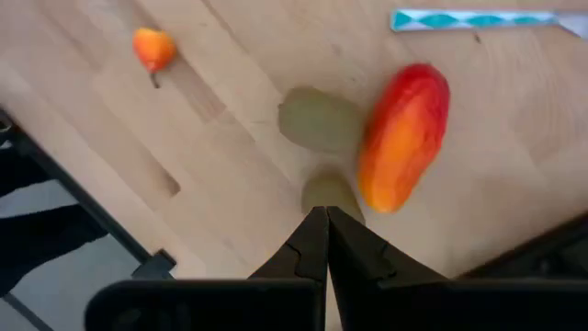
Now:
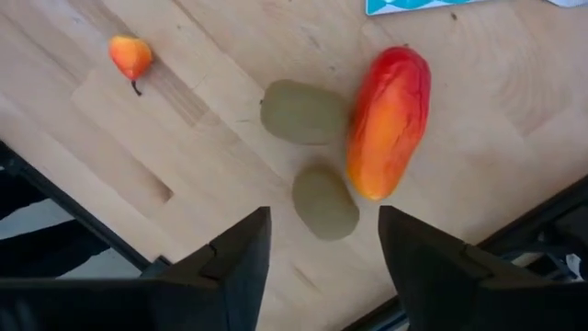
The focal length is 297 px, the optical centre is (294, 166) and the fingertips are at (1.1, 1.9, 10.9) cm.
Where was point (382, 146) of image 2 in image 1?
[396, 160]
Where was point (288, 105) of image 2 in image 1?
[306, 112]
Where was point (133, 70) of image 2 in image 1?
[155, 63]
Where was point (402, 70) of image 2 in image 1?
[423, 87]
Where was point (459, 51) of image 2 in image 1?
[480, 73]
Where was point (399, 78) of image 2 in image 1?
[419, 95]
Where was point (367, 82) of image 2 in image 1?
[386, 96]
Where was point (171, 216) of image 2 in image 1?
[177, 211]
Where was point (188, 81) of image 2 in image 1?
[208, 78]
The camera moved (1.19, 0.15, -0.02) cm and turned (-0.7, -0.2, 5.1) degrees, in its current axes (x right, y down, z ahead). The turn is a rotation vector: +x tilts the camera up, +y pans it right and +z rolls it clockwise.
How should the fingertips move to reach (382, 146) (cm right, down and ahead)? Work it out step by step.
Same point in image 1: (396, 160)
Lens distortion: small
Without the rotation = (396, 160) rotated by (0.7, 0.2, -5.1) degrees = (396, 147)
Disparity in x = 396 - 382 = 14 px
Pixels from centre = 396 - 294 = 102 px
Depth = (focal length × move right - pixels from centre × move ahead) / disparity = (297 × 1.19 - 102 × (-0.02)) / 14 = (353.43 - (-2.04)) / 14 = 355.47 / 14 = 25.4 cm
Right of the camera = (x - centre x) × depth / focal length = (382 - 294) × 25.4 / 297 = 7.5 cm
Down from the camera = (y - centre y) × depth / focal length = (146 - 166) × 25.4 / 297 = -1.7 cm
Offset = (right, down, depth) - fingertips = (7.5, -1.7, 25.4) - (1.1, 1.9, 10.9) = (6.4, -3.6, 14.5) cm
Between the fingers? no
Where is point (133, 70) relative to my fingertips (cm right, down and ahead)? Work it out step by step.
Same point in image 1: (155, 63)
Lens distortion: small
Without the rotation = (155, 63) rotated by (0.7, 0.2, -5.1) degrees = (147, 72)
Disparity in x = 147 - 133 = 14 px
Pixels from centre = 147 - 294 = -147 px
Depth = (focal length × move right - pixels from centre × move ahead) / disparity = (297 × 1.19 - (-147) × (-0.02)) / 14 = (353.43 - 2.94) / 14 = 350.49 / 14 = 25.0 cm
Right of the camera ≈ -13.7 cm
Down from the camera ≈ -8.2 cm
Offset = (right, down, depth) - fingertips = (-13.7, -8.2, 25.0) - (1.1, 1.9, 10.9) = (-14.8, -10.1, 14.1) cm
Between the fingers? no
